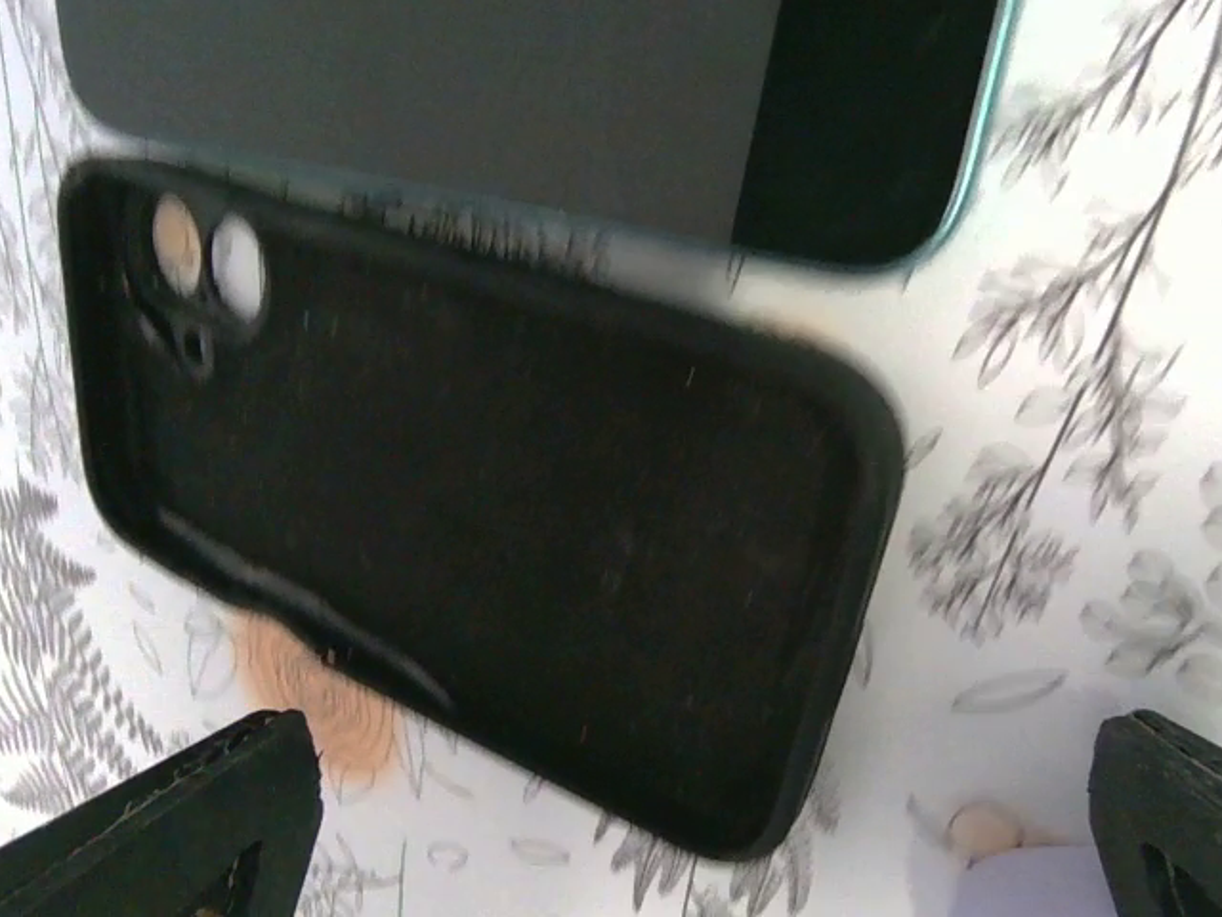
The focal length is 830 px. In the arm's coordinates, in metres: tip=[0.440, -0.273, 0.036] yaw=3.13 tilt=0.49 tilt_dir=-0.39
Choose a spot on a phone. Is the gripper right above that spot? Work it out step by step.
Phone: pixel (757, 125)
Where the gripper would land: (771, 674)
Gap right in the picture ≈ 0.000 m
Gap up in the picture ≈ 0.070 m
Picture right, in the arm's axes = (cos(yaw), sin(yaw)) = (cos(3.13), sin(3.13)) = (-1.000, 0.012)
Picture up, in the arm's axes = (-sin(yaw), cos(yaw)) = (-0.012, -1.000)
Move = gap right * picture right + gap up * picture up = 0.000 * (-1.000, 0.012) + 0.070 * (-0.012, -1.000) = (-0.001, -0.070) m
New position = tip + move = (0.440, -0.273) + (-0.001, -0.070) = (0.439, -0.343) m
Length of the move = sqrt((-0.001)^2 + (-0.070)^2) = 0.070 m
Lined up (within 0.02 m)? 0.070 >= 0.02, so no
